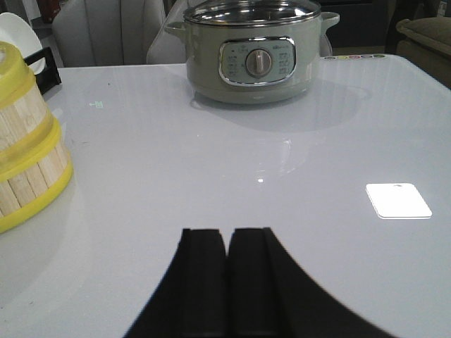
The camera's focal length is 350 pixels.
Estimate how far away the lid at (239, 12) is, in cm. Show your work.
Real span ≈ 23.2 cm
Edges: (184, 14), (320, 11)
Apparent span = √((320 - 184)² + (14 - 11)²) = 136 px
Distance = focal length · real span / apparent span = 350 · 23.2 / 136 = 59.7 cm
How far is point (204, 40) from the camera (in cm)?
56.0
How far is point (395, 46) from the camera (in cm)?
178.6
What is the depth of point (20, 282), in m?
0.31
